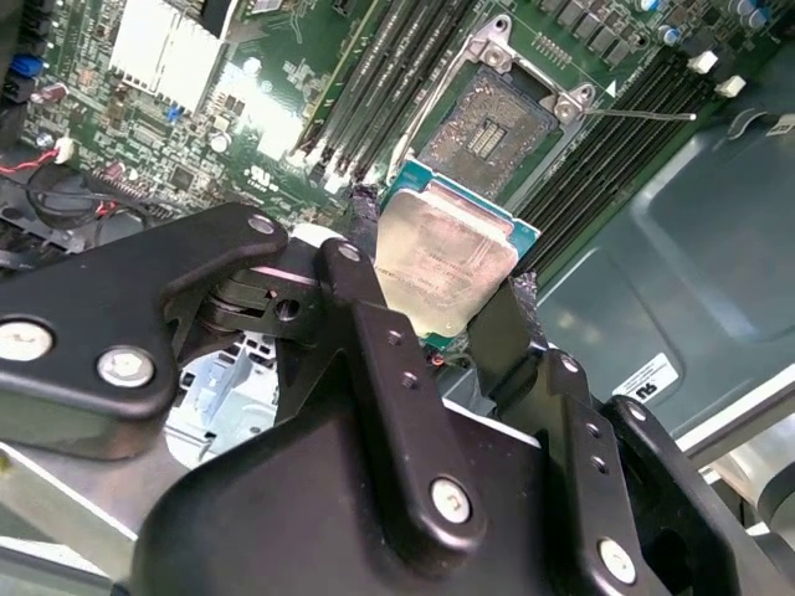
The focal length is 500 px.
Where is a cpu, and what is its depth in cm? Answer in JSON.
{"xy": [450, 242], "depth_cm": 14.1}
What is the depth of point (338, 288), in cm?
9.5
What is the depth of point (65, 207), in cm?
28.5
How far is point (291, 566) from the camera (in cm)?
5.2
